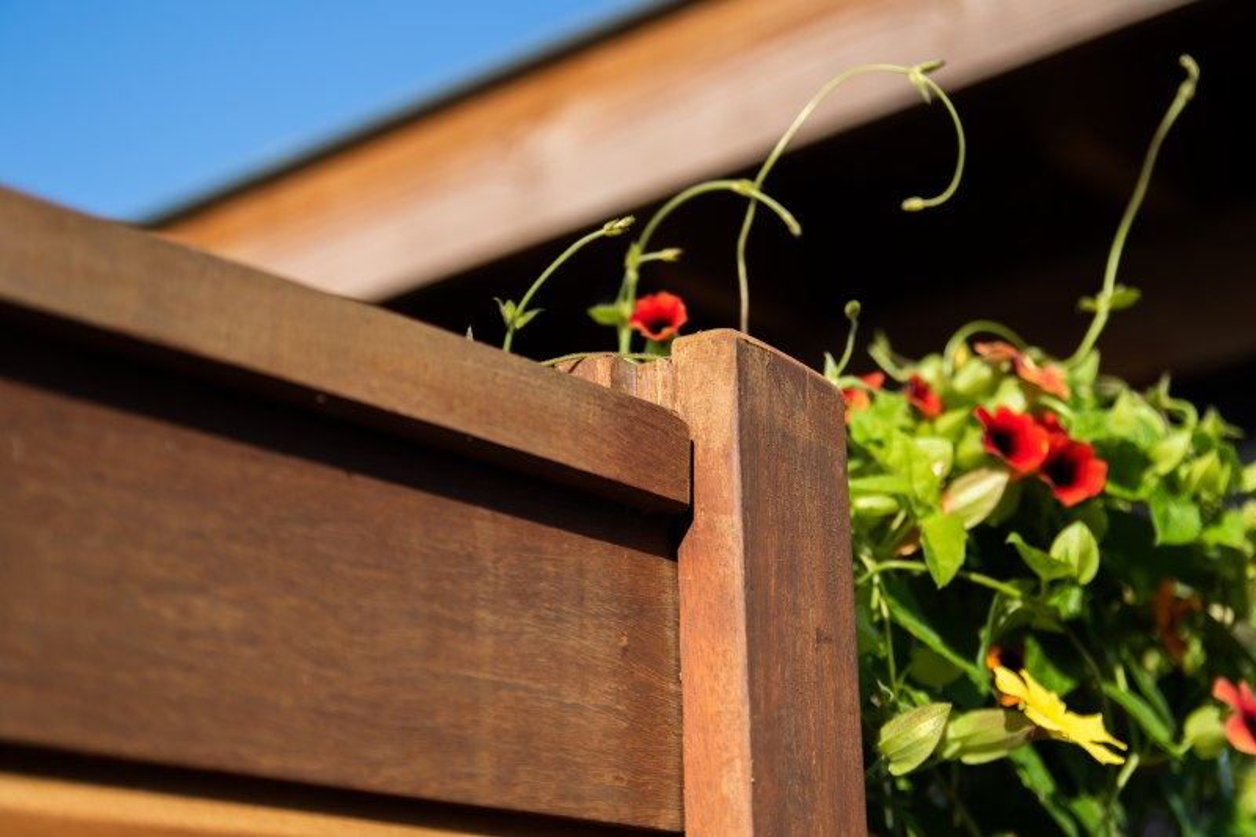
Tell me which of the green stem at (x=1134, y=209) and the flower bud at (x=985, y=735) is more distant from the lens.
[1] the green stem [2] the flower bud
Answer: 1
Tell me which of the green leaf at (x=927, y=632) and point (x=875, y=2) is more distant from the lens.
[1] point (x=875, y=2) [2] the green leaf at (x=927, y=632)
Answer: 1
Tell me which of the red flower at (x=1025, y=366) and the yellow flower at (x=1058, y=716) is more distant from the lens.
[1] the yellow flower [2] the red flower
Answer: 2
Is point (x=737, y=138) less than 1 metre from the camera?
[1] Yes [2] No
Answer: 2
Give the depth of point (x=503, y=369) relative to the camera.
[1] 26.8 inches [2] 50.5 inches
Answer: 1
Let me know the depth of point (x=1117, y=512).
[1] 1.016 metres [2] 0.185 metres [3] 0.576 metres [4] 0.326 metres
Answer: 1
